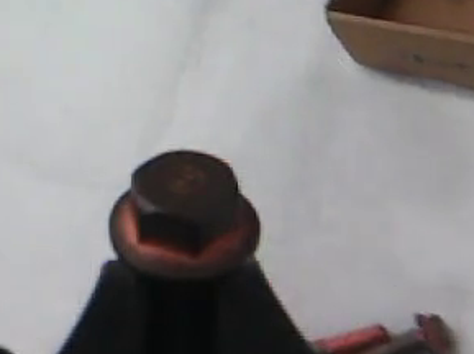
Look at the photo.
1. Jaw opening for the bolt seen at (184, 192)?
about 0.5 inches
